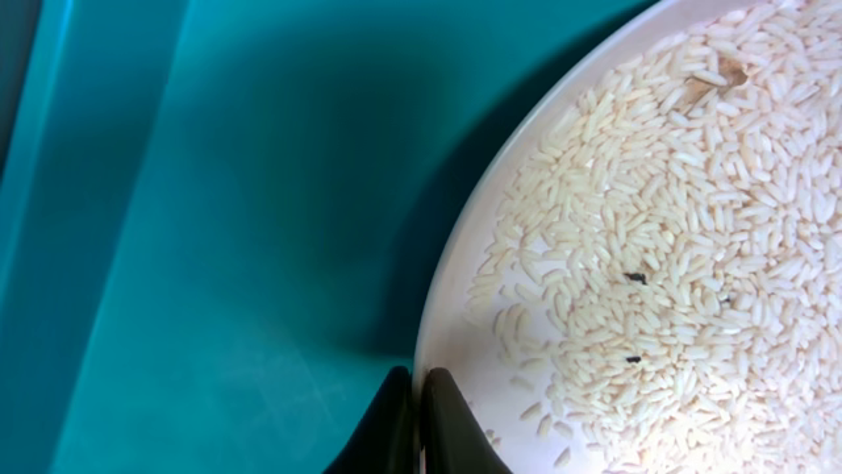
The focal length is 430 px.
what's the side-to-side gap from the fingers to the white dish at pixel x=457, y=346
(in cm)
1.0 cm right

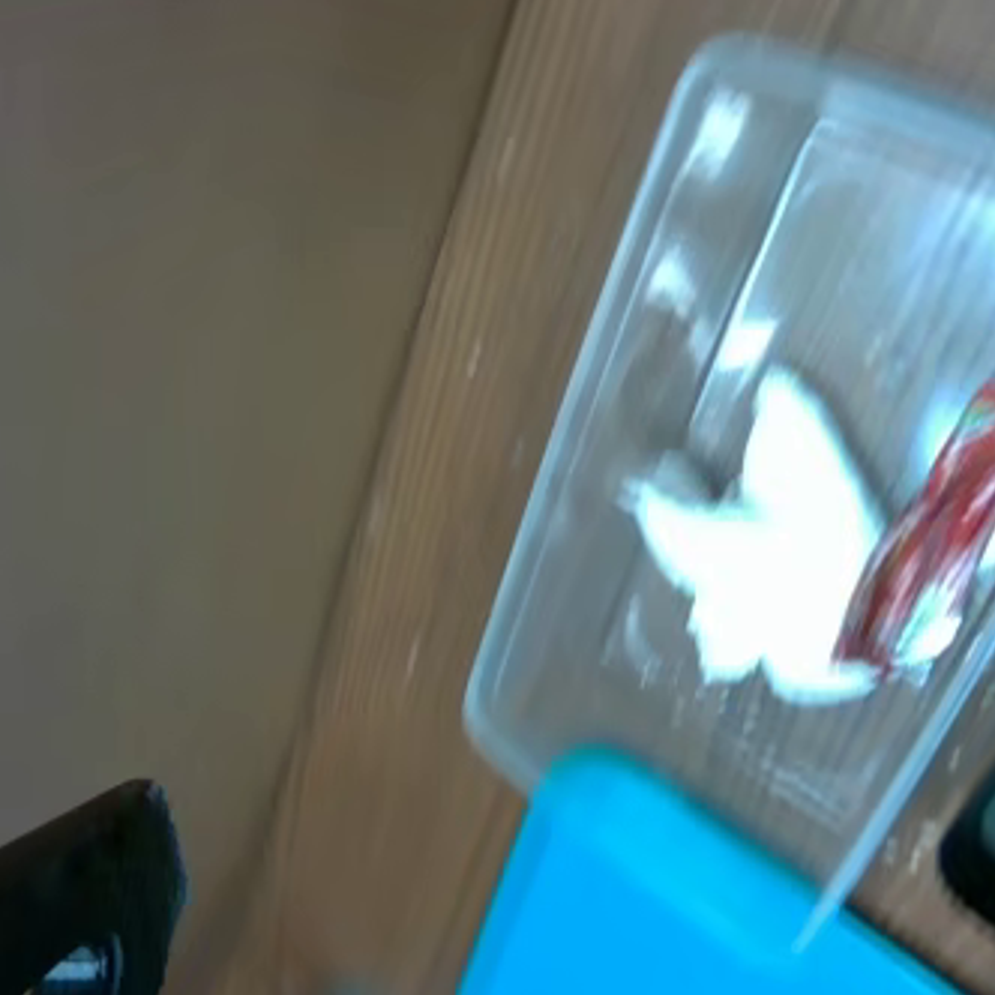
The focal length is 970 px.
what's the side-to-side gap from the fingers to the red wrapper
A. 11.4 cm right
B. 11.4 cm left
A. 11.4 cm right

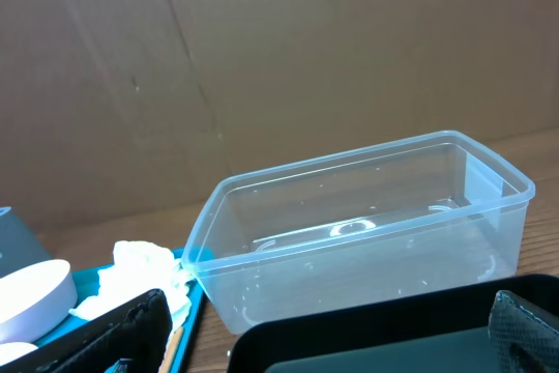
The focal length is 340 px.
what's the side-to-side gap from the fingers to the white bowl at pixel x=47, y=302
A. 30.6 cm left
B. 30.6 cm right
A. 30.6 cm left

